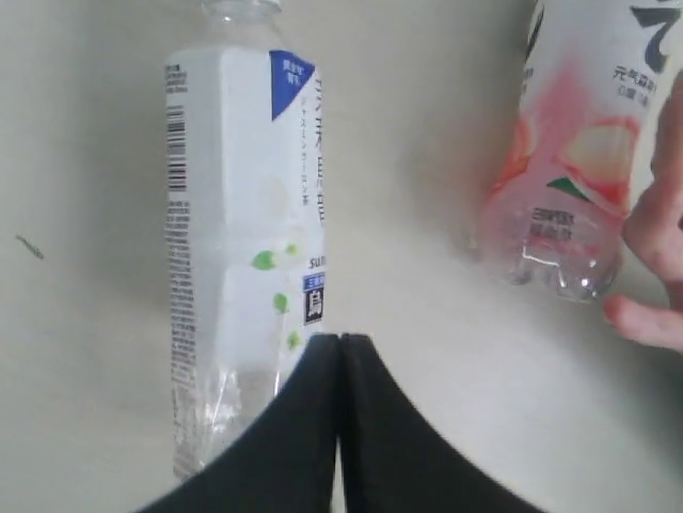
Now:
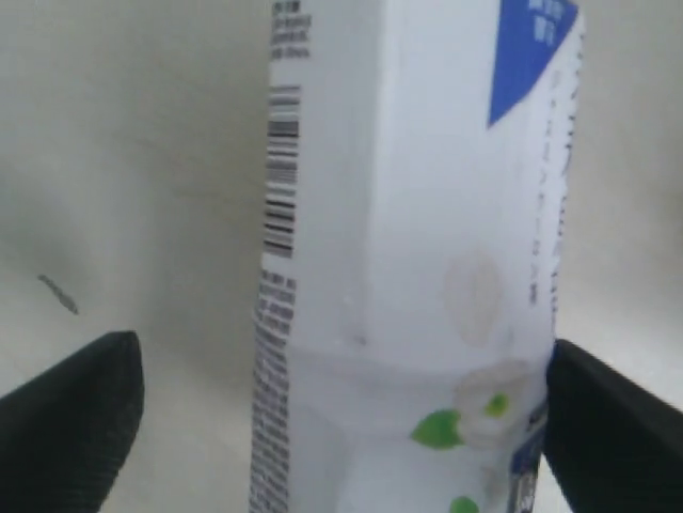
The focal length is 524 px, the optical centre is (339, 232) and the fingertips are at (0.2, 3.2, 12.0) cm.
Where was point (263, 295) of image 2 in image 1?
[171, 214]
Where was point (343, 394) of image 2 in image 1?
[217, 248]
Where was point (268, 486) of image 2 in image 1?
[182, 316]
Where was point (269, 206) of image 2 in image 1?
[170, 167]
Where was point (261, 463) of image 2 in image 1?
[177, 305]
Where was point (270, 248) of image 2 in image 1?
[173, 189]
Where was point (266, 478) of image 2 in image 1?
[180, 312]
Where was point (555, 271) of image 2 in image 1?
[320, 194]
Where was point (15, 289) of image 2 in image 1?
[0, 245]
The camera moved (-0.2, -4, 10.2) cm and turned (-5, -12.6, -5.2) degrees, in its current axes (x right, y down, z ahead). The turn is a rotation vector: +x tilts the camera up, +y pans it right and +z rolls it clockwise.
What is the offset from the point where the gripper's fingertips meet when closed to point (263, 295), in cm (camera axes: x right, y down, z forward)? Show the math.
Same point in image 1: (171, 214)
Lens distortion: small
With the camera's turn undone = (171, 214) rotated by (5, 12.6, 5.2) degrees = (295, 160)
Shift in y = 160 − 295 = -135 px
Pixels from centre = 160 − 232 = -72 px
Depth = (focal length × move down − pixels from centre × move ahead) ÷ shift = (524 × (-4) − (-72) × 10.2) ÷ (-135) = (-2096 − (-734.4)) ÷ (-135) = -1361.6 ÷ (-135) = 10.1 cm
Right of the camera = (x − centre x) × depth ÷ focal length = (263 − 339) × 10.1 ÷ 524 = -1.5 cm
Down from the camera = (y − centre y) × depth ÷ focal length = (295 − 232) × 10.1 ÷ 524 = 1.2 cm
From the fingertips = (right, down, depth) − fingertips = (-1.5, 1.2, 10.1) − (0.2, 3.2, 12.0) = (-1.7, -2.0, -1.9) cm
Would the fingertips close on that exact spot? no
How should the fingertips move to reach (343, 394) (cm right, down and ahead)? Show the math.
Same point in image 1: (217, 248)
Lens distortion: small
With the camera's turn undone = (217, 248) rotated by (5, 12.6, 5.2) degrees = (335, 197)
Shift in y = 197 − 394 = -197 px
Pixels from centre = 197 − 232 = -35 px
Depth = (focal length × move down − pixels from centre × move ahead) ÷ shift = (524 × (-4) − (-35) × 10.2) ÷ (-197) = (-2096 − (-357)) ÷ (-197) = -1739 ÷ (-197) = 8.8 cm
Right of the camera = (x − centre x) × depth ÷ focal length = (343 − 339) × 8.8 ÷ 524 = 0.1 cm
Down from the camera = (y − centre y) × depth ÷ focal length = (394 − 232) × 8.8 ÷ 524 = 2.7 cm
From the fingertips = (right, down, depth) − fingertips = (0.1, 2.7, 8.8) − (0.2, 3.2, 12.0) = (-0.1, -0.5, -3.2) cm
Would the fingertips close on that exact spot? maybe
